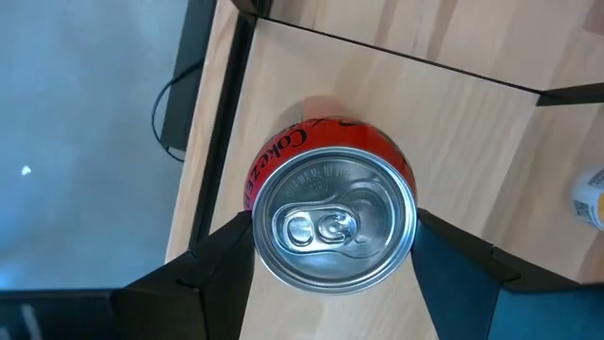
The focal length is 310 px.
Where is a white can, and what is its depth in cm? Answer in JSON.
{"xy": [588, 189], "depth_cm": 23.6}
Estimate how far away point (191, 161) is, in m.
0.262
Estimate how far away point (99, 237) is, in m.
1.273
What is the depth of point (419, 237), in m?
0.094
